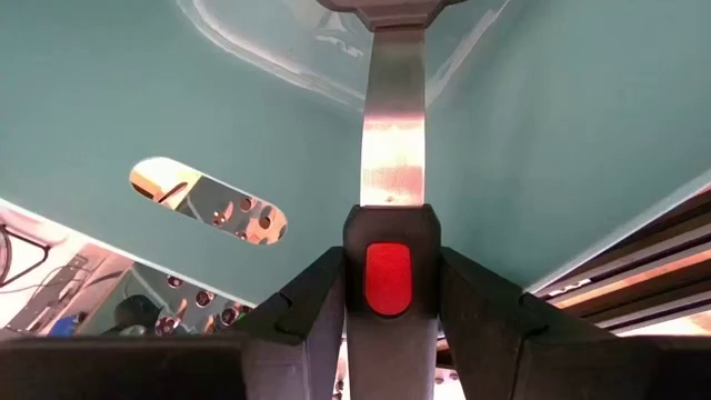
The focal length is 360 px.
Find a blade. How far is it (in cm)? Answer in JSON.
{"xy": [393, 122], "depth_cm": 10.0}
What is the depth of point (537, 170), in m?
0.097
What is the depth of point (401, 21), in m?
0.100
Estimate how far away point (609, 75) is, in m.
0.086
